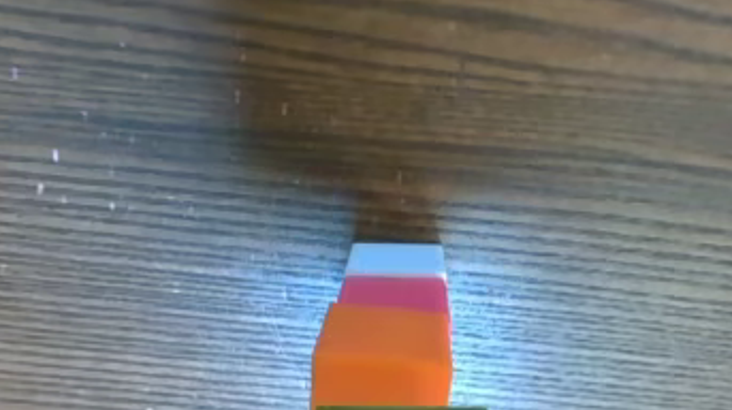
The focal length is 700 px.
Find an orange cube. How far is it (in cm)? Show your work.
Location: (385, 355)
Endpoints: (314, 360), (451, 360)
Apparent size = 451 - 314 = 137 px
Physical size ~ 2.5 cm
Distance from the camera = focal length * physical size / apparent size = 700 * 2.5 / 137 = 12.8 cm
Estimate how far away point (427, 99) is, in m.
0.187
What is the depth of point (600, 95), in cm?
18.6
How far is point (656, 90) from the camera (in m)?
0.186
